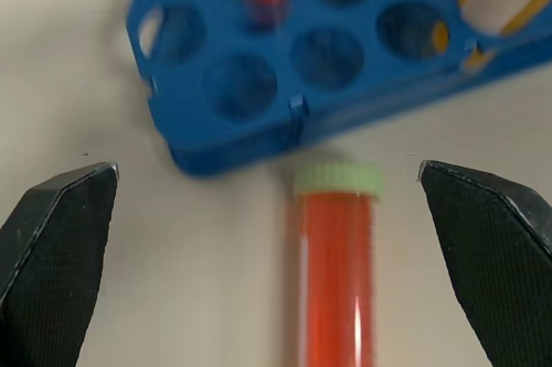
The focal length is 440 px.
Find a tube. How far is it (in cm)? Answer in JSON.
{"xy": [333, 299], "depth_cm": 15.9}
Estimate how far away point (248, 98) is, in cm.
17.4
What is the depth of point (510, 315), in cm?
7.0
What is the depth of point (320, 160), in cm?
19.9
